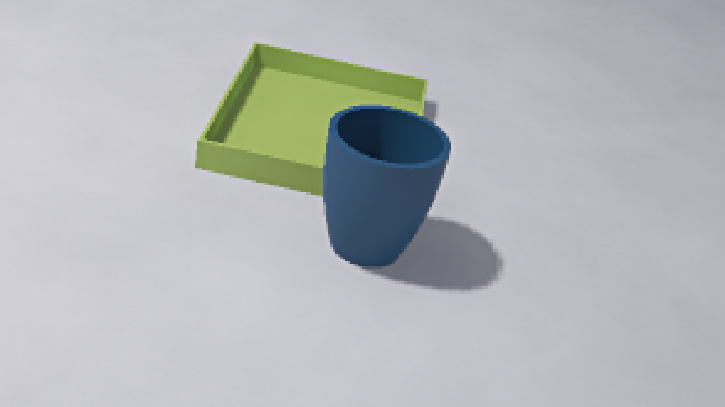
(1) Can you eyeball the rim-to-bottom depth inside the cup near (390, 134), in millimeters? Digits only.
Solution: 48
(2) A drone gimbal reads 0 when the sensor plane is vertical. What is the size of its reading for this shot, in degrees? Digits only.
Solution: 32
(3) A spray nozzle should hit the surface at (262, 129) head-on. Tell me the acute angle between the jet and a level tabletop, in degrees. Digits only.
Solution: 90
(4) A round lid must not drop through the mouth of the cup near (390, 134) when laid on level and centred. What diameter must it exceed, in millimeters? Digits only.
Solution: 40
